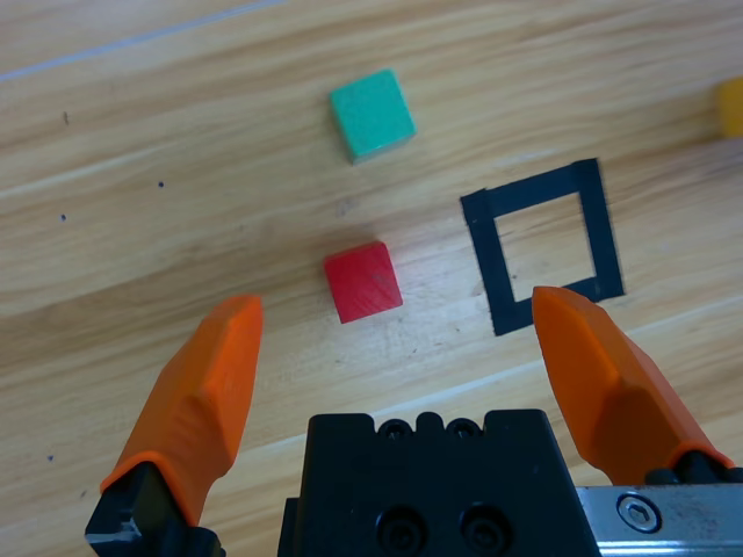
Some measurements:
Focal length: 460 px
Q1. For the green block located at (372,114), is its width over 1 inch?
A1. yep

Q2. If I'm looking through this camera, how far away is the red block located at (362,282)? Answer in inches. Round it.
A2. 11

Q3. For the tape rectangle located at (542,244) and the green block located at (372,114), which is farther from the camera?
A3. tape rectangle

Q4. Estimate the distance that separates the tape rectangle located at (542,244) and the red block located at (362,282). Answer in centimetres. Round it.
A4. 14

